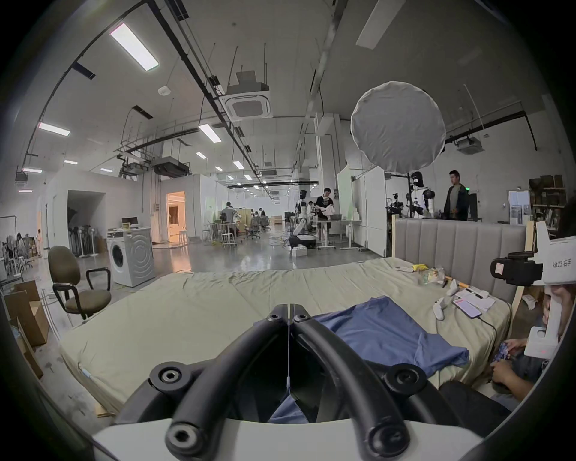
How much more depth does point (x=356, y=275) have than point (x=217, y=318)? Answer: 0.44 m
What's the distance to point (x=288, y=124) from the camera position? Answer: 6.68 m
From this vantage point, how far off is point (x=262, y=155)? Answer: 8.29 m
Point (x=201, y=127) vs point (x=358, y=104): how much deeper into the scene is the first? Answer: 2.52 m
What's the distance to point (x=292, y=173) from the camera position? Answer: 8.20 m
